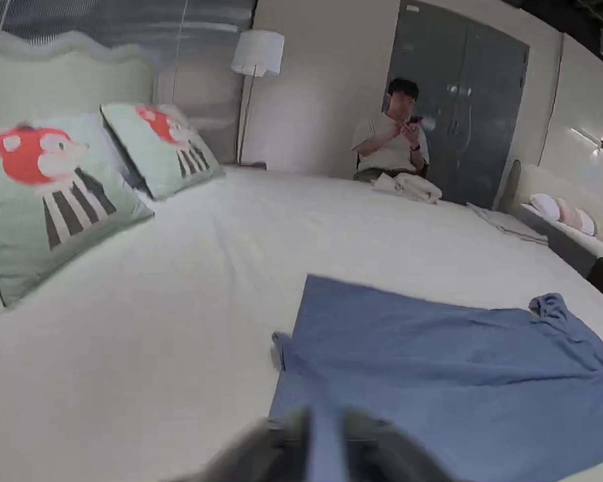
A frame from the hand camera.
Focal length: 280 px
Question: I want to know how far the spot at (467, 117) is from the camera. Answer in a sentence.
Answer: Seen from the camera, the spot at (467, 117) lies at a depth of 2361 millimeters.

Question: Work out how far the spot at (417, 293) is from the camera's viewpoint. Answer in a sentence.
Answer: As far as I can tell, the spot at (417, 293) is 430 millimeters from the camera.

Question: What depth does the camera see the spot at (136, 403) at? Answer in a sentence.
Answer: Measured from the camera, the spot at (136, 403) is 209 millimeters away.

Question: Camera-to-spot at (544, 356) range? Answer in a sentence.
Answer: The photo places the spot at (544, 356) at a depth of 286 millimeters.

